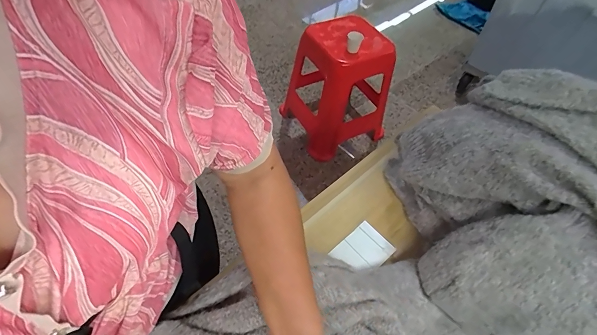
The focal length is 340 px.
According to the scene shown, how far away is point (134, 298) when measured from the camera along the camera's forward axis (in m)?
0.339

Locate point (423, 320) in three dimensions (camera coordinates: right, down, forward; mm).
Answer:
(185, 227, 500)

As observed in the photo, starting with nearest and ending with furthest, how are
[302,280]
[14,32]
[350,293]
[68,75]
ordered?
1. [14,32]
2. [68,75]
3. [302,280]
4. [350,293]

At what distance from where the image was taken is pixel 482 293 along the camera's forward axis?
470mm

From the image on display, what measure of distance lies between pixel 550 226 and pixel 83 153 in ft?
1.671

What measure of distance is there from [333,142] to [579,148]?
1145 millimetres

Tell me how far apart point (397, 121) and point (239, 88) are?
5.174 feet

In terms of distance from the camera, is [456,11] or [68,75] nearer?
[68,75]

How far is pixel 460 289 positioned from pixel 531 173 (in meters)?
0.186

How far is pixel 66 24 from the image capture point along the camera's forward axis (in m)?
0.162

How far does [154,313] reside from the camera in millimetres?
387

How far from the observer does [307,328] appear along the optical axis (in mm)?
341

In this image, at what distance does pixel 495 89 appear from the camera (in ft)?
1.783

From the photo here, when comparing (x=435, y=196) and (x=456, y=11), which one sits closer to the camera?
(x=435, y=196)

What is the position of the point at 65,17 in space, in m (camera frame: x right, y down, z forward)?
(-0.112, -0.073, 0.160)

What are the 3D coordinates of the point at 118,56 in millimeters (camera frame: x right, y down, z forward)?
(-101, -63, 187)

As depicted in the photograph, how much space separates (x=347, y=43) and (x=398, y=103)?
26.24 inches

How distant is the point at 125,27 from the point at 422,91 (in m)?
1.988

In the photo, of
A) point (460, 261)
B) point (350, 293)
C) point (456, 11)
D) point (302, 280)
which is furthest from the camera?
point (456, 11)

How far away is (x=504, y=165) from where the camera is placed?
1.532 ft

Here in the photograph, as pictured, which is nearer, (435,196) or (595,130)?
(595,130)

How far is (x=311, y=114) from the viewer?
1.535m

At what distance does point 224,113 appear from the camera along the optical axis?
0.885 feet
